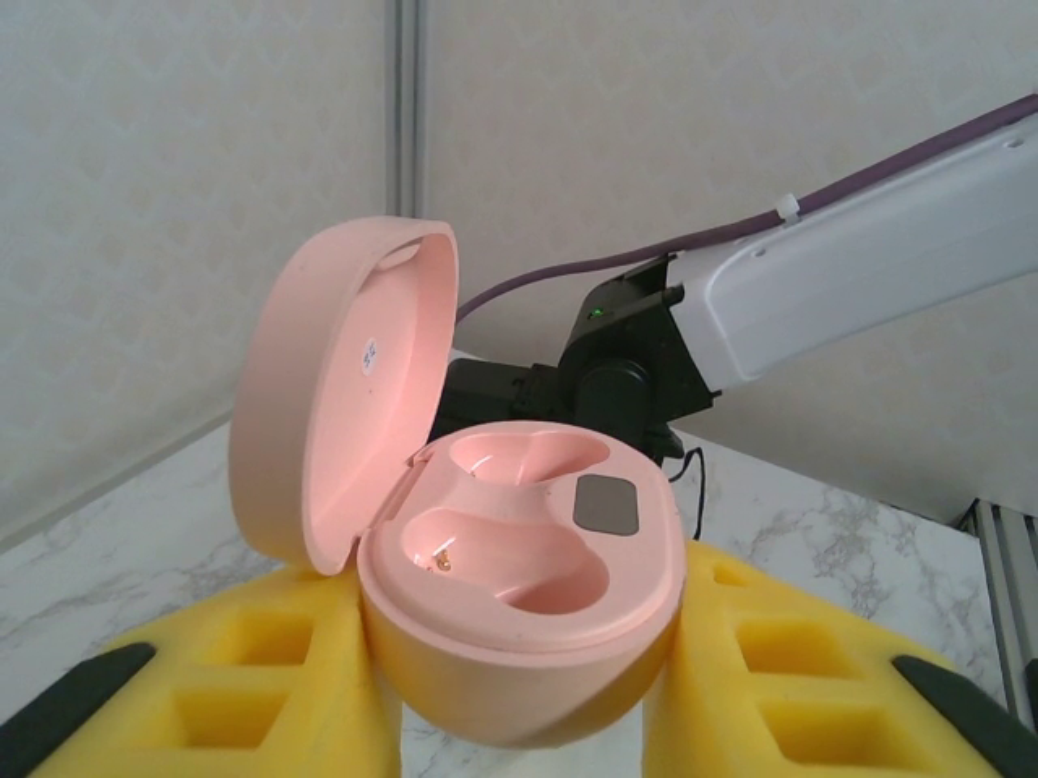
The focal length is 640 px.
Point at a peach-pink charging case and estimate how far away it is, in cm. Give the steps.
Location: (516, 623)
Endpoints: (270, 295), (629, 707)
Span in pixels = sqrt((629 - 270)^2 + (707 - 295)^2) = 546 px
Actual span ≈ 6.2 cm
Distance = focal length * actual span / span in pixels = 640 * 6.2 / 546 = 7.3 cm
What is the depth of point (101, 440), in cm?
56.5
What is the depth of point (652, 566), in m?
0.07
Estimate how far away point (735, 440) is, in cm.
77.4
